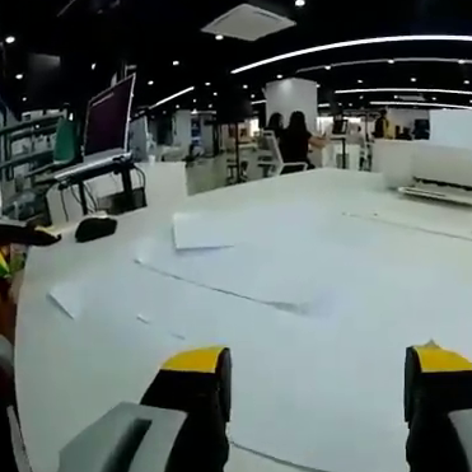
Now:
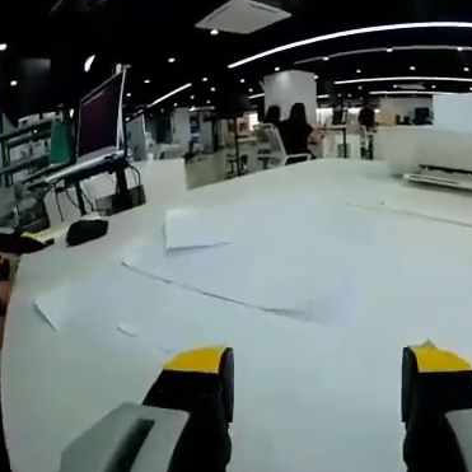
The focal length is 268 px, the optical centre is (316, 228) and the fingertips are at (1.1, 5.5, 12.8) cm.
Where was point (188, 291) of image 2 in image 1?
[199, 287]
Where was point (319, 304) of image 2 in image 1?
[317, 303]
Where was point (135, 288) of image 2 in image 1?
[148, 282]
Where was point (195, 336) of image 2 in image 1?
[206, 326]
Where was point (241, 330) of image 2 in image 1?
[247, 323]
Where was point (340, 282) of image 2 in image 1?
[335, 284]
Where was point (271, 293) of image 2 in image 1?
[274, 291]
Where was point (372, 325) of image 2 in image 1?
[363, 323]
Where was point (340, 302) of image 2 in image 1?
[334, 303]
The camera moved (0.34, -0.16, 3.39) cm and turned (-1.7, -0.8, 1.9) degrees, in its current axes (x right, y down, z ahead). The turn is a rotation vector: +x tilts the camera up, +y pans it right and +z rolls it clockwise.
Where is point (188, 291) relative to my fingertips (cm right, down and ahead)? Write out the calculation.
In image 1: (199, 287)
Lens distortion: too large to triangulate
Depth by eye ≈ 23.6 cm
Right of the camera ≈ -12.5 cm
Down from the camera ≈ 6.2 cm
Offset = (right, down, depth) - fingertips = (-12.5, 6.2, 23.6) - (1.1, 5.5, 12.8) = (-13.6, 0.7, 10.8) cm
Between the fingers? no
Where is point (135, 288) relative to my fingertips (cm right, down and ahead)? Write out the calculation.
In image 1: (148, 282)
Lens distortion: too large to triangulate
Depth by eye ≈ 23.7 cm
Right of the camera ≈ -19.6 cm
Down from the camera ≈ 6.4 cm
Offset = (right, down, depth) - fingertips = (-19.6, 6.4, 23.7) - (1.1, 5.5, 12.8) = (-20.7, 0.9, 10.9) cm
Between the fingers? no
